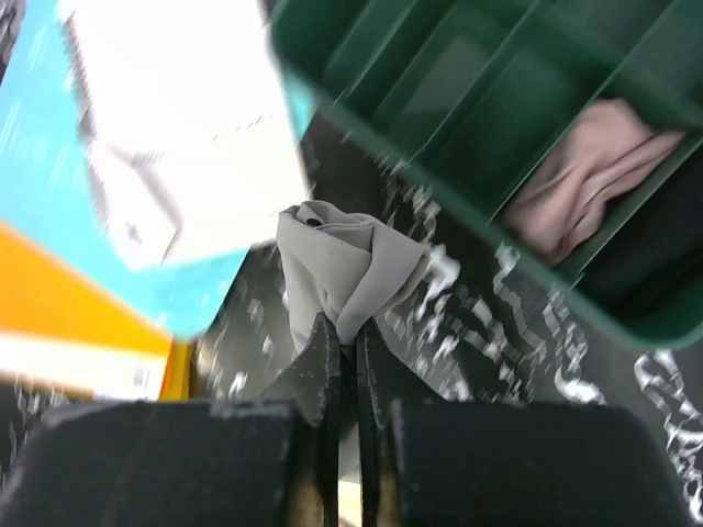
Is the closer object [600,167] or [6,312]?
[600,167]

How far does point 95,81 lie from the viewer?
0.372 metres

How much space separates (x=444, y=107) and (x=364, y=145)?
6.7 centimetres

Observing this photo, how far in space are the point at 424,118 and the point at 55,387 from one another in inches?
17.68

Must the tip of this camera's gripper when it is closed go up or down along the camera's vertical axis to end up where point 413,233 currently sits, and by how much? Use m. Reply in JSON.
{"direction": "up", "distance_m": 0.047}

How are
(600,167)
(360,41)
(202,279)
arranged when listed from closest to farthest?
(600,167) → (360,41) → (202,279)

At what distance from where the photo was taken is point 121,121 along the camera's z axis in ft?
1.208

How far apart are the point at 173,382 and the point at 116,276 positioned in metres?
0.111

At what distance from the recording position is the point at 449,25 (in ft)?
1.023

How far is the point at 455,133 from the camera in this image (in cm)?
31.8

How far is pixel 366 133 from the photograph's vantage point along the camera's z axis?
0.847ft

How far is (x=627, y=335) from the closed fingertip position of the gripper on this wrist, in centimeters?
17.2

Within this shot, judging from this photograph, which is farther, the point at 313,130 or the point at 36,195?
the point at 36,195

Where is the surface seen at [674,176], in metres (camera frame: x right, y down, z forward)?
(0.181, -0.052, 0.241)

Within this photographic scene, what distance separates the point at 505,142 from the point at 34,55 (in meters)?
0.431

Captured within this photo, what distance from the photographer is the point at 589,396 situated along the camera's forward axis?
321 millimetres

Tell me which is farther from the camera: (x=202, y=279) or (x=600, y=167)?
(x=202, y=279)

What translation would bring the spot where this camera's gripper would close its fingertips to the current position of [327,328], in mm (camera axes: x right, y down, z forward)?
(-6, -2, -24)

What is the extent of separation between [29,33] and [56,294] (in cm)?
24.5

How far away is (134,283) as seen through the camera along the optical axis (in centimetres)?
39.1

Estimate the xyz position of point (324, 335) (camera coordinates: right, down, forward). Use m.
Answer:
(-0.009, 0.019, 0.119)

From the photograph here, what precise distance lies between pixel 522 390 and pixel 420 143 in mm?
206

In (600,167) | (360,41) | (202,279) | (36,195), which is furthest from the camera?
(36,195)

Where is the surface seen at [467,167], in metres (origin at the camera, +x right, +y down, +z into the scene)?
(0.083, -0.075, 0.319)

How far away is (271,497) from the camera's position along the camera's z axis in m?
0.033

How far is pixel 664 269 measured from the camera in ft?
0.805

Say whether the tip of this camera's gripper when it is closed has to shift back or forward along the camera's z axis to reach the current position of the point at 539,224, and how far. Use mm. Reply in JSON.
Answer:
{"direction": "forward", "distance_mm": 128}
